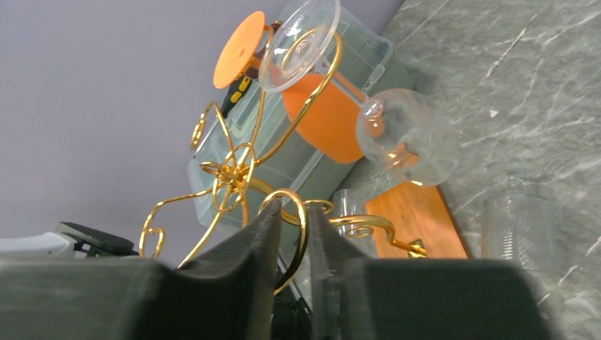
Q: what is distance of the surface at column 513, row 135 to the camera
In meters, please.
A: 0.405 meters
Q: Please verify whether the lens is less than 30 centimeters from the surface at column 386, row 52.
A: Nope
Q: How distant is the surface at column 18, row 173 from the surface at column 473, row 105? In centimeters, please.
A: 76.5 centimeters
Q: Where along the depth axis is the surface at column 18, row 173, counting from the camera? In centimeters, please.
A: 53.2 centimeters
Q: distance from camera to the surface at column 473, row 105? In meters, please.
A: 0.460 meters
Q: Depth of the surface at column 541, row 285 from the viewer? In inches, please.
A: 13.0 inches
